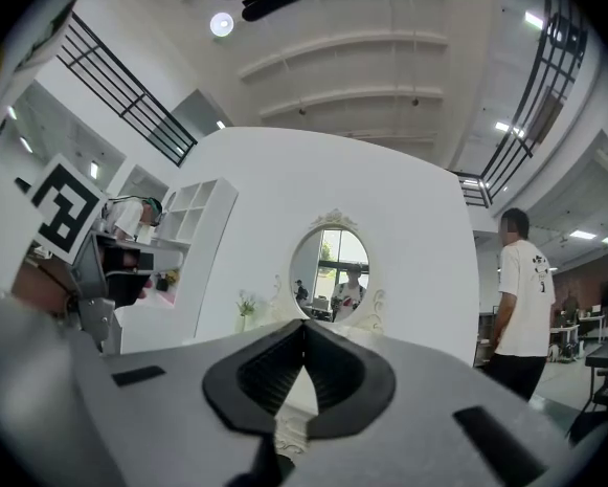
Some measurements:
Question: How far does the camera sit from pixel column 237, row 261?
Answer: 43.5 in

Question: Tell me how far into the scene pixel column 278, row 209 sits, measured from the camera.
Answer: 45.4 in

Question: Give me the range from the camera to pixel column 155, row 237.
Answer: 50.6 in

Question: How far into the scene is pixel column 318, row 175, counting from the camera?
Answer: 46.2 in

Question: is pixel column 418, row 150 more distant from the lens than pixel column 355, row 257
Answer: yes

Question: Is distance camera to pixel column 351, row 281 smaller than 52 in?
Answer: yes

